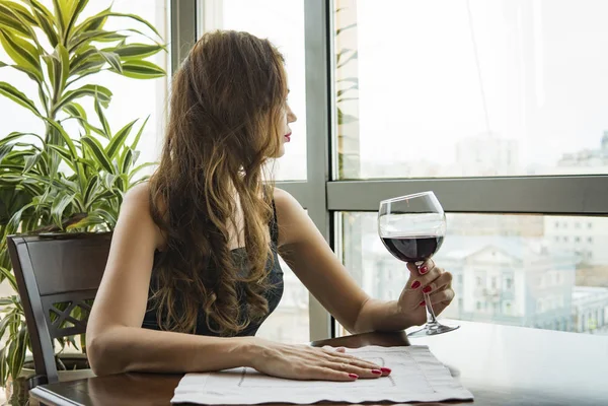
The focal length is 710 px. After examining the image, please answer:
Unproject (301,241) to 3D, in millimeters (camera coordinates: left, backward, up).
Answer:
(7, -1858, -99)

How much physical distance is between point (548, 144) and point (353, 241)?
850 millimetres

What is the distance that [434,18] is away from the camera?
249 cm

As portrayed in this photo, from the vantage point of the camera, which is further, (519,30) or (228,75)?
(519,30)

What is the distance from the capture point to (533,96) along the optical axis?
2217mm

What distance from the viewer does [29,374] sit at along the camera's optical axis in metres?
2.41

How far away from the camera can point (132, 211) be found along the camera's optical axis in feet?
4.99

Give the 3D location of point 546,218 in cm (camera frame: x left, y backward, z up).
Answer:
(-74, -216, -5)

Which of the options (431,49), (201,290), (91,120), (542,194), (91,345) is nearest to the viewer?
(91,345)

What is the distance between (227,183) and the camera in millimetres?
1701

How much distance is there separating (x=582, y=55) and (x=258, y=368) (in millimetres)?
1513

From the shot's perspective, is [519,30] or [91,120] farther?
[91,120]

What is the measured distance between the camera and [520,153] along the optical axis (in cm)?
225

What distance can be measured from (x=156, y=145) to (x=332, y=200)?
1.16 metres

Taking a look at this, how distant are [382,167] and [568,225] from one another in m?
0.75

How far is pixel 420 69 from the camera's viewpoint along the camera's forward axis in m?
2.54

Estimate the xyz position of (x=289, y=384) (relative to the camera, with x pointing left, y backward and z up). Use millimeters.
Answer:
(21, -1027, -261)

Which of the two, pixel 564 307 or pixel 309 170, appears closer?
pixel 564 307

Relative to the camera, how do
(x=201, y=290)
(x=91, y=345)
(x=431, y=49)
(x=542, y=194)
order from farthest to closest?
(x=431, y=49), (x=542, y=194), (x=201, y=290), (x=91, y=345)

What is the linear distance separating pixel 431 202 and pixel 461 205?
3.41 ft

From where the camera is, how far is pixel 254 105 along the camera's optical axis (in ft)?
5.56

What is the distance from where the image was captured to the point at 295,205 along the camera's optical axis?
1.92 metres

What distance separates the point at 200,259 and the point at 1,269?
1188 mm
